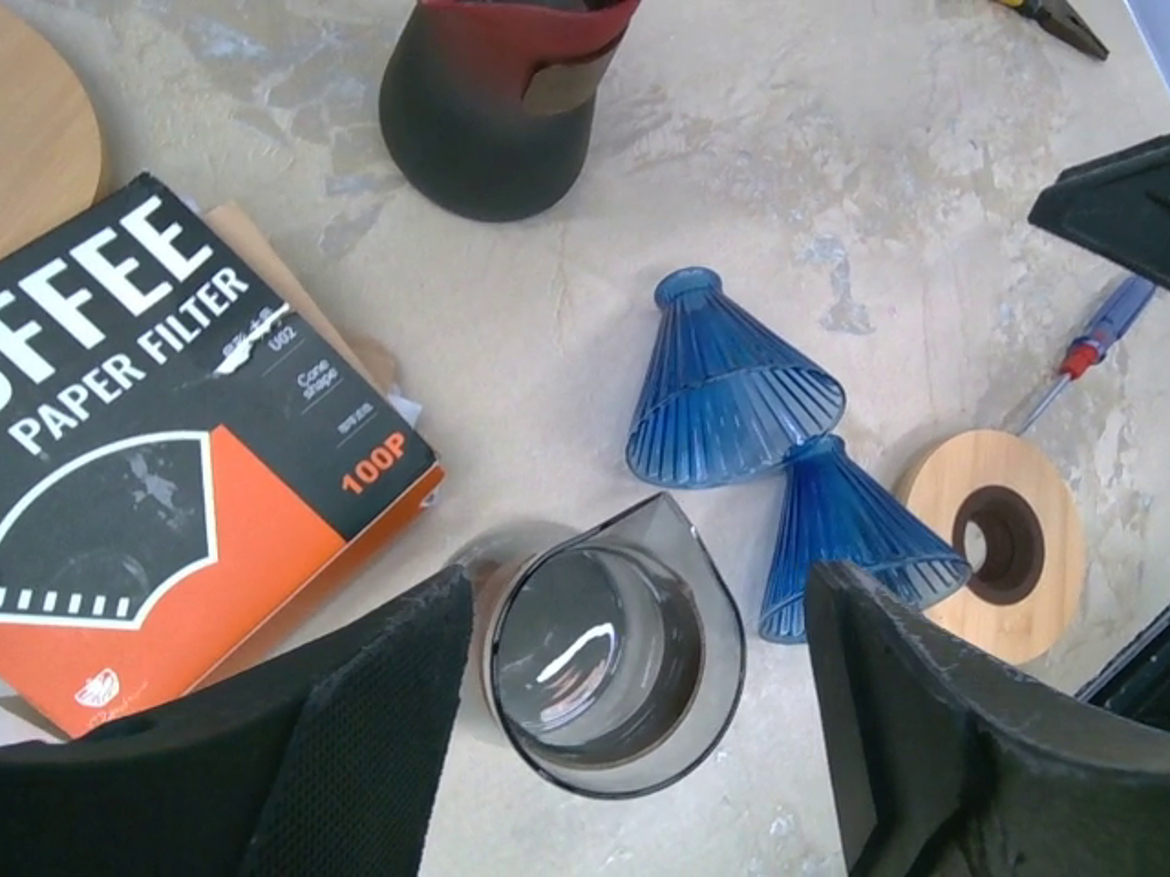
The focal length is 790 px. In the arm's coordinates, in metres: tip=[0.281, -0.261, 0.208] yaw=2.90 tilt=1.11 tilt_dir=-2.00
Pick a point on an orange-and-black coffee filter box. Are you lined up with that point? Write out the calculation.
Orange-and-black coffee filter box: pixel (167, 470)
Where the gripper would land if it went straight down: (498, 604)
Gap right in the image ≈ -0.111 m
Gap up in the image ≈ 0.037 m
Image right, in the arm's axes = (cos(yaw), sin(yaw)) = (cos(2.90), sin(2.90)) = (-0.971, 0.239)
Image up, in the arm's axes = (-sin(yaw), cos(yaw)) = (-0.239, -0.971)
Move = gap right × image right + gap up × image up = -0.111 × (-0.971, 0.239) + 0.037 × (-0.239, -0.971) = (0.099, -0.062) m
Target = tip + move = (0.281, -0.261) + (0.099, -0.062) = (0.380, -0.323) m
Length of the move = √(0.099² + (-0.062)²) = 0.117 m
Lined up (within 0.02 m)? 0.117 ≥ 0.02, so no
